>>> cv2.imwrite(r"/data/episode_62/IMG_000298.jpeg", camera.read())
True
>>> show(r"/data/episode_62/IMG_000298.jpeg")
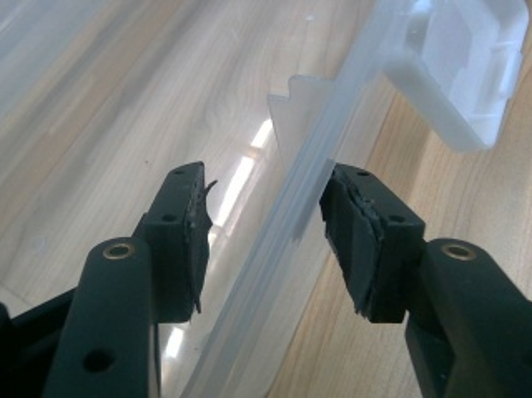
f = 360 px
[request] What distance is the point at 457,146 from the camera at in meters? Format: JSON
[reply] {"value_m": 0.122}
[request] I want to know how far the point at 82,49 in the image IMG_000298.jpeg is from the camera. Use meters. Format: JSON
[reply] {"value_m": 0.269}
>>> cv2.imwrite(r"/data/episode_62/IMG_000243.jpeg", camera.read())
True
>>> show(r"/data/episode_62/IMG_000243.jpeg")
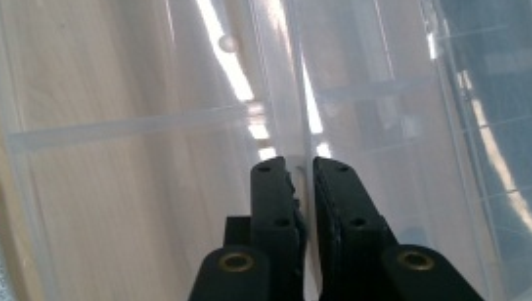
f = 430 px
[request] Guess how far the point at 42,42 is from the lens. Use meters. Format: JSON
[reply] {"value_m": 0.259}
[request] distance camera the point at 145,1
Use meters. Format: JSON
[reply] {"value_m": 0.286}
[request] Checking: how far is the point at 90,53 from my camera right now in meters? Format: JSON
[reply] {"value_m": 0.269}
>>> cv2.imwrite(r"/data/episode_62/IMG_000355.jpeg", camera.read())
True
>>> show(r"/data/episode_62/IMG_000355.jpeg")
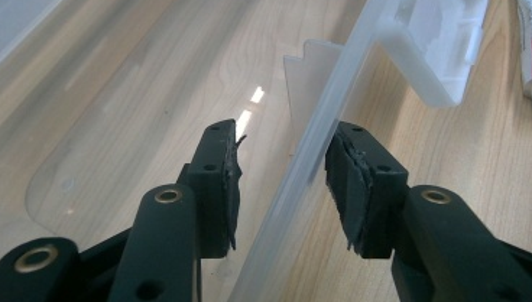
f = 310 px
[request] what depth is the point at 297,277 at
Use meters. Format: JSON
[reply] {"value_m": 0.153}
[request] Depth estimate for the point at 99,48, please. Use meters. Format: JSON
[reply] {"value_m": 0.248}
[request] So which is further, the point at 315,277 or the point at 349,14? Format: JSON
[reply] {"value": "point at 349,14"}
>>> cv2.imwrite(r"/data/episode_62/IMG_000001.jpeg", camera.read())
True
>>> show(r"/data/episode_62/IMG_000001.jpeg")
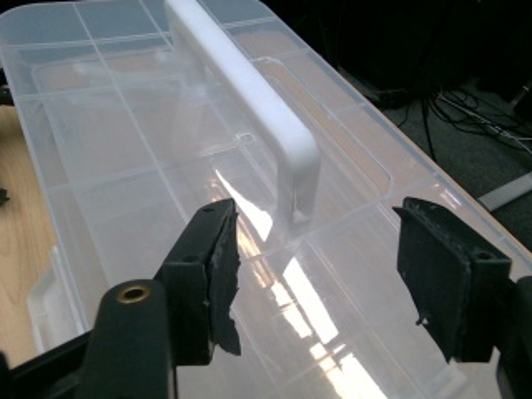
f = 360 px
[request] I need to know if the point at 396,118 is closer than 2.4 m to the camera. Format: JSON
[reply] {"value": true}
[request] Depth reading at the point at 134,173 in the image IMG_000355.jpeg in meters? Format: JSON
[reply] {"value_m": 0.191}
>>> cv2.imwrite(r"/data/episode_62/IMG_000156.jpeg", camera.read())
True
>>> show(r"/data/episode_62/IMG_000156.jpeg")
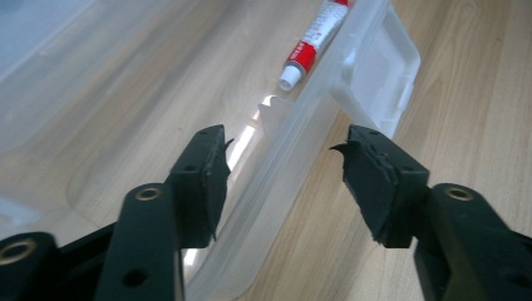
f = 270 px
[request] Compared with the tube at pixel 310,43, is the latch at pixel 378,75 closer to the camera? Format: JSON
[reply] {"value": true}
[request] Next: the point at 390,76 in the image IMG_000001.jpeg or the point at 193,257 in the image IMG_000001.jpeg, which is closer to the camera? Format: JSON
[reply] {"value": "point at 193,257 in the image IMG_000001.jpeg"}
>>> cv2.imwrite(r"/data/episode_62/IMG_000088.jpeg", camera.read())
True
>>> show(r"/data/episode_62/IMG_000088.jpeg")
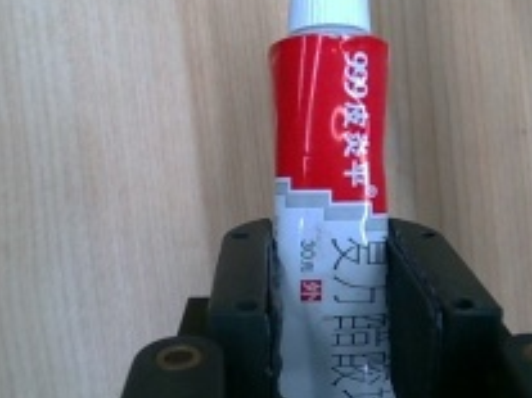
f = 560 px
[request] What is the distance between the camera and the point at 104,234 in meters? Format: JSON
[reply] {"value_m": 0.130}
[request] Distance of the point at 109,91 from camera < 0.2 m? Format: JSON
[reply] {"value": true}
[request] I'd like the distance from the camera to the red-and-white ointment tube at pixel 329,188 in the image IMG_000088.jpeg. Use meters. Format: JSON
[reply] {"value_m": 0.094}
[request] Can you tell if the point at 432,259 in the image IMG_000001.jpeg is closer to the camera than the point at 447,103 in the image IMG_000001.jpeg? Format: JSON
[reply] {"value": true}
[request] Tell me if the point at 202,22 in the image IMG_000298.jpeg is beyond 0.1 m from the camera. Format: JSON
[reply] {"value": true}
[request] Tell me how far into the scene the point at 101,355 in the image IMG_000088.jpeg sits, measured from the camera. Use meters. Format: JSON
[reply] {"value_m": 0.128}
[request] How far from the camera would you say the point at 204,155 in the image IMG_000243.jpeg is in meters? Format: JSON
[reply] {"value_m": 0.287}
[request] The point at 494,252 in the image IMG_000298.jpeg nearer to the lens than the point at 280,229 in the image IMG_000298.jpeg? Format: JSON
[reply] {"value": false}
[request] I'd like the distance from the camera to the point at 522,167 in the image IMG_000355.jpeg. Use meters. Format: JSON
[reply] {"value_m": 0.162}
